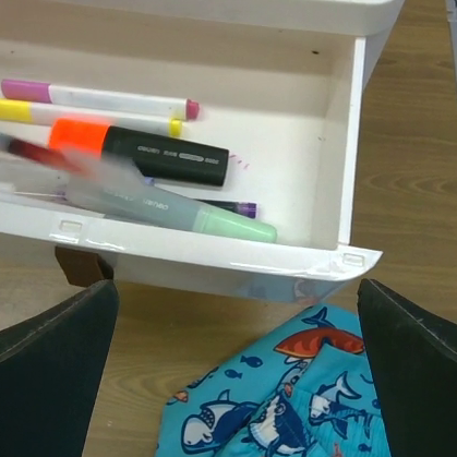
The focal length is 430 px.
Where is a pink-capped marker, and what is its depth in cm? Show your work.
Position in the image: (17, 89)
Endpoints: (1, 88), (199, 110)
Size in the image = sqrt((199 - 1)^2 + (110 - 88)^2) = 199 px
Real size ≈ 12.3 cm
Depth = focal length * real size / size in the image = 430 * 12.3 / 199 = 26.6 cm
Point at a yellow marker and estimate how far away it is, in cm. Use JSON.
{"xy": [37, 113], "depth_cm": 26.0}
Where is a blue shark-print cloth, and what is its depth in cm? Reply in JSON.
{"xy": [285, 419], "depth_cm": 32.8}
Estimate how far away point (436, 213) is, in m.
0.446
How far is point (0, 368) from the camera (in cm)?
8.0
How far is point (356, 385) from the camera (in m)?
0.373
